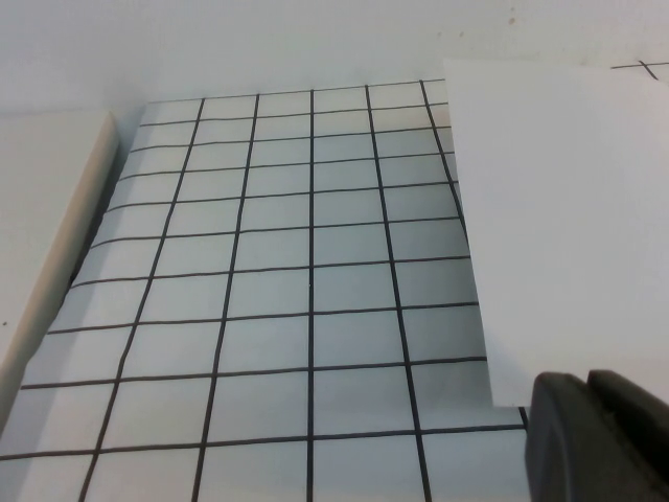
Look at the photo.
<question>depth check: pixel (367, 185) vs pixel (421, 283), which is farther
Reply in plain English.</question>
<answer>In terms of distance to the camera, between pixel (367, 185) and pixel (421, 283) the larger belongs to pixel (367, 185).</answer>
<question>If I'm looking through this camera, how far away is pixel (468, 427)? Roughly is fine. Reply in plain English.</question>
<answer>In this image, the depth of pixel (468, 427) is roughly 300 mm.</answer>
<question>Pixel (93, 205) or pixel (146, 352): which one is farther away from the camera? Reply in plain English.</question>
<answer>Of pixel (93, 205) and pixel (146, 352), the camera is farther from pixel (93, 205).</answer>
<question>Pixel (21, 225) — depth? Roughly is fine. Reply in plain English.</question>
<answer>The distance between the lens and pixel (21, 225) is 455 mm.</answer>
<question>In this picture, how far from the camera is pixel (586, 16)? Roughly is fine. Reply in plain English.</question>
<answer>In camera coordinates, pixel (586, 16) has a depth of 546 mm.</answer>
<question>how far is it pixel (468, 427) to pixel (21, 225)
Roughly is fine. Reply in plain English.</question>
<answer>Measured point to point, pixel (468, 427) and pixel (21, 225) are 341 mm apart.</answer>
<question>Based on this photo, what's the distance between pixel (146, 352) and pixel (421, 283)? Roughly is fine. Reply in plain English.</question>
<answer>The estimated distance from pixel (421, 283) to pixel (146, 352) is 163 mm.</answer>
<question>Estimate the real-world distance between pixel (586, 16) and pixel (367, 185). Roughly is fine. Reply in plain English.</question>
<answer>The distance of pixel (586, 16) from pixel (367, 185) is about 263 mm.</answer>
